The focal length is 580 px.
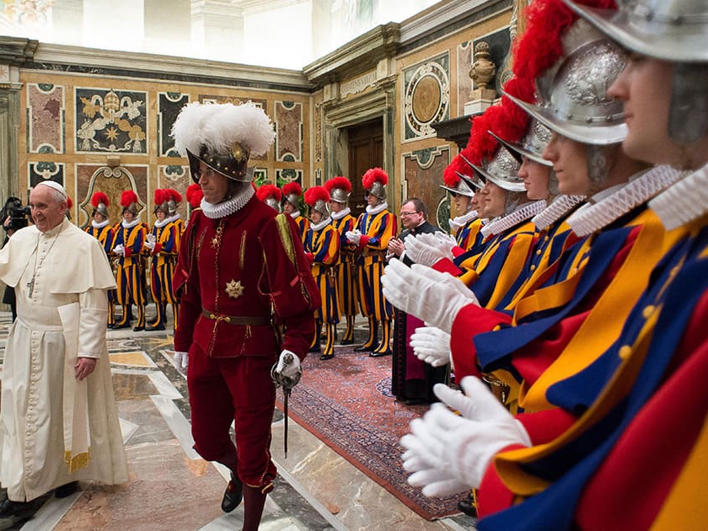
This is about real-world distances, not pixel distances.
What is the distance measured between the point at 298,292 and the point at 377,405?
2638 millimetres

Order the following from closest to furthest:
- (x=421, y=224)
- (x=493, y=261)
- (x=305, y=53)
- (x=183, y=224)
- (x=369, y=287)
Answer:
(x=493, y=261) < (x=421, y=224) < (x=369, y=287) < (x=183, y=224) < (x=305, y=53)

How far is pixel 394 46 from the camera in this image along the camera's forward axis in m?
9.96

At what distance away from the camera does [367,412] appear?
496cm

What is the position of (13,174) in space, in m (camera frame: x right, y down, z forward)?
(-6.45, -1.73, 11.04)

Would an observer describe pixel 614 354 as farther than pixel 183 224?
No

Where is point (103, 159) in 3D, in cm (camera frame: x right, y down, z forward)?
(-502, -212, 1168)

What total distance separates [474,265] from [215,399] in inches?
56.7

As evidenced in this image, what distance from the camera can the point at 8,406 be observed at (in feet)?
10.7

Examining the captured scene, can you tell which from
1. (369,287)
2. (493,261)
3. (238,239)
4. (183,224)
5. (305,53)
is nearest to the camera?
(493,261)

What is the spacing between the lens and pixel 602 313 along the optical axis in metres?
1.16

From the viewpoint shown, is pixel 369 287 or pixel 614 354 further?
pixel 369 287

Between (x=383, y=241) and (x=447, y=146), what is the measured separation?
7.32 feet

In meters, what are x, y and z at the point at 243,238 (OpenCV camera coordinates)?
(-0.54, -0.13, 2.82)

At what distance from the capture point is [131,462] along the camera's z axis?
388cm

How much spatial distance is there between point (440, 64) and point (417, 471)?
28.5ft

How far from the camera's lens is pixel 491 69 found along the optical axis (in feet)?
25.5

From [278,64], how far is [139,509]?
11.5 meters

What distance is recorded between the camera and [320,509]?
3.18m

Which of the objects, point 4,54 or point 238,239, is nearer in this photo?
point 238,239

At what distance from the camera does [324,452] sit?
4.04 meters

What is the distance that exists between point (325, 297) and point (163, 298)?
3230 millimetres

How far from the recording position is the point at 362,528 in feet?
9.77
